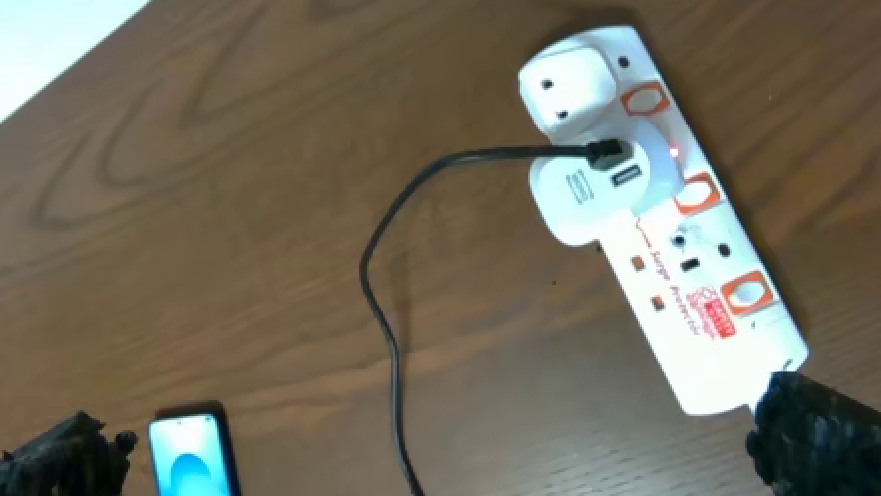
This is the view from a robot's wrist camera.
Input: Relative to the gripper, is the black adapter at (598, 158) on the left?
Output: no
Input: The gripper must shift which way to line up with the switch at (698, 196), left or right?
Output: right
Input: How far is the switch at (698, 196) beyond where the jaws currently end, along the gripper axis? Give it in centimeters. Number only.
Output: 22.7
Input: Ignoring left-right and up-down, how far ahead of the fingers along the tool axis is the black adapter at (598, 158)? Give it in centimeters. Number only.
Output: 21.7
